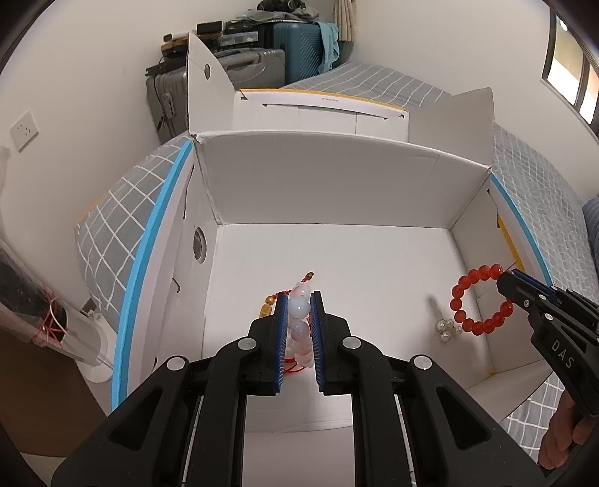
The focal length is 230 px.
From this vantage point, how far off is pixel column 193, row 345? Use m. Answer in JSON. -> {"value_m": 0.166}
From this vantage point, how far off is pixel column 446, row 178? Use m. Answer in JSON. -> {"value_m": 0.215}
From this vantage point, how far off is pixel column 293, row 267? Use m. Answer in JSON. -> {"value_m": 0.239}
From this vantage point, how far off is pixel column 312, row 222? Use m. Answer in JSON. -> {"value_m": 0.272}
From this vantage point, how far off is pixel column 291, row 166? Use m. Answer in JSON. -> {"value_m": 0.204}
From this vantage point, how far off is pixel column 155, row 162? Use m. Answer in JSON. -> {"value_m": 0.328}
